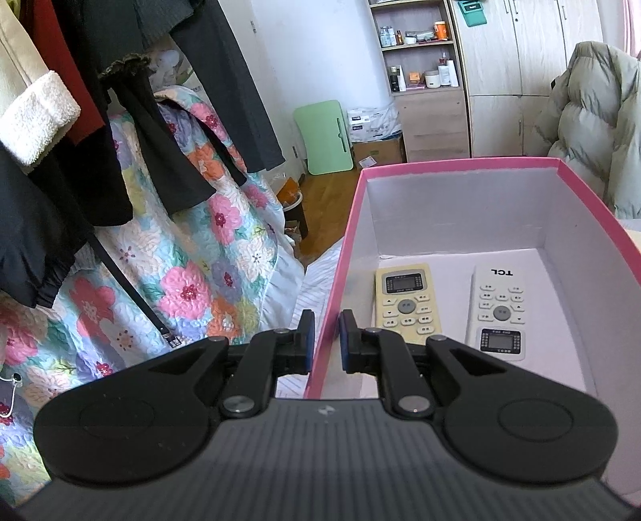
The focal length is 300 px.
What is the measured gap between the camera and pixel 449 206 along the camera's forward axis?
27.3 cm

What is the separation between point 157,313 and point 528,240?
75.9cm

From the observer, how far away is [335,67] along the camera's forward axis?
6.220ft

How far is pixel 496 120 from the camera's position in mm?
1555

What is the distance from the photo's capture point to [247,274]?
1016 mm

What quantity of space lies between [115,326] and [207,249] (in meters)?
0.390

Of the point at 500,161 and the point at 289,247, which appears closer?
the point at 500,161

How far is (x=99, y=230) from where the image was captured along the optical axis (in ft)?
1.692

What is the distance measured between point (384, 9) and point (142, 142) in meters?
1.727

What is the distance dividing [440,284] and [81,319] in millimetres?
639

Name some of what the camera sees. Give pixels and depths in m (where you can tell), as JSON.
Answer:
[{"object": "cream remote", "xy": [405, 299], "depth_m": 0.254}, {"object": "pink box", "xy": [356, 280]}, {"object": "green folding table", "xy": [324, 135], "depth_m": 2.278}, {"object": "floral quilt", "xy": [180, 259], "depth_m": 0.667}, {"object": "white TCL remote", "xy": [498, 313], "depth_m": 0.215}]

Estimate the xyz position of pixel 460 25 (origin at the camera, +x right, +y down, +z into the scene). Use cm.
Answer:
(79.9, -129.9, 124.5)

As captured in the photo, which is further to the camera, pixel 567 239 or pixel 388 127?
pixel 388 127

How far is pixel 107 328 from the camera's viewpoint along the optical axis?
1.747ft

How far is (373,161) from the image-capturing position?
2.138 m

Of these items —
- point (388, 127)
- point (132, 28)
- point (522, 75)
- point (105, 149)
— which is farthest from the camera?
point (388, 127)

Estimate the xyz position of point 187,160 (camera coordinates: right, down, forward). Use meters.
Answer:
(-0.391, -0.253, 0.773)

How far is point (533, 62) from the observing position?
1220 millimetres
